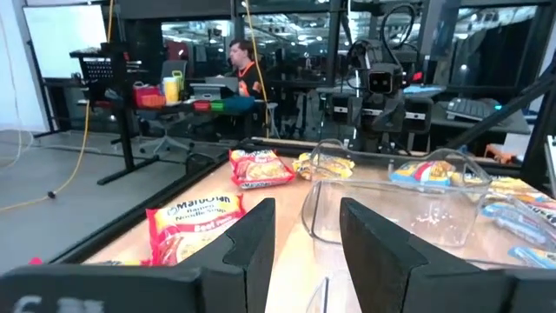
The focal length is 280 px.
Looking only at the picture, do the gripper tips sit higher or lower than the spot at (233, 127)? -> lower
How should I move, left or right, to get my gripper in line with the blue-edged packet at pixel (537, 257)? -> right
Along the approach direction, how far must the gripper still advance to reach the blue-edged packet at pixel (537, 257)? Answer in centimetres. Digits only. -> 17.5
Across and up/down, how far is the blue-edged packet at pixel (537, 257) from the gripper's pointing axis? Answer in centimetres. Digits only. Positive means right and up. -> (29.4, -16.7)
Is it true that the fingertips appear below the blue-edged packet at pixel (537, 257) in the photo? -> no
